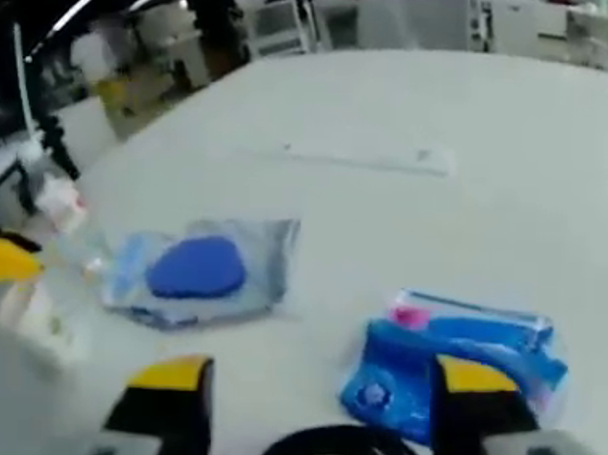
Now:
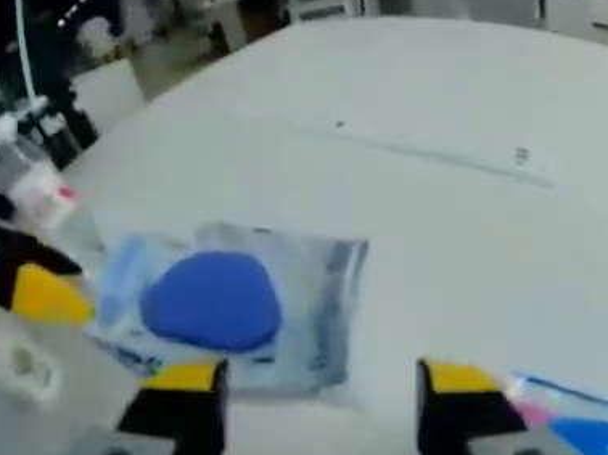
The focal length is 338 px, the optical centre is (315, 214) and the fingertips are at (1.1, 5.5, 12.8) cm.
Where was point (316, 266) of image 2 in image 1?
[269, 238]
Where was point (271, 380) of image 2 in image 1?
[238, 308]
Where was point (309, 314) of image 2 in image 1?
[264, 266]
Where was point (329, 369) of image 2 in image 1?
[278, 296]
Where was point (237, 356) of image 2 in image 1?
[215, 300]
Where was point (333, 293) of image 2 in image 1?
[279, 251]
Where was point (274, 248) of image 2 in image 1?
[240, 231]
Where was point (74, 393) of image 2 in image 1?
[94, 349]
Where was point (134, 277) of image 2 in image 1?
[139, 262]
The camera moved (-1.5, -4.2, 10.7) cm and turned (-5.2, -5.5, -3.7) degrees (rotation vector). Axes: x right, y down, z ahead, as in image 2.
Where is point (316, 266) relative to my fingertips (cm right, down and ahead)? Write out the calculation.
Match in image 1: (269, 238)
Lens distortion: small
Corrected for the turn = (269, 238) rotated by (5.2, 5.5, 3.7) degrees = (301, 205)
Disparity in y = 205 − 266 = -61 px
Pixels from centre = 205 − 214 = -9 px
Depth = (focal length × move down − pixels from centre × move ahead) ÷ disparity = (338 × (-4.2) − (-9) × 10.7) ÷ (-61) = (-1419.6 − (-96.3)) ÷ (-61) = -1323.3 ÷ (-61) = 21.7 cm
Right of the camera = (x − centre x) × depth ÷ focal length = (316 − 315) × 21.7 ÷ 338 = 0.1 cm
Down from the camera = (y − centre y) × depth ÷ focal length = (266 − 214) × 21.7 ÷ 338 = 3.3 cm
Offset = (right, down, depth) − fingertips = (0.1, 3.3, 21.7) − (1.1, 5.5, 12.8) = (-1.0, -2.2, 8.9) cm
Would the fingertips close on that exact spot? no
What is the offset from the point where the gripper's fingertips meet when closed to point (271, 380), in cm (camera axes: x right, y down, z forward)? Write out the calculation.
Match in image 1: (238, 308)
Lens distortion: too large to triangulate
Estimated depth ≈ 16.6 cm
Right of the camera ≈ -2.4 cm
Down from the camera ≈ 9.0 cm
Offset = (right, down, depth) − fingertips = (-2.4, 9.0, 16.6) − (1.1, 5.5, 12.8) = (-3.5, 3.5, 3.8) cm
Would the fingertips close on that exact spot? no
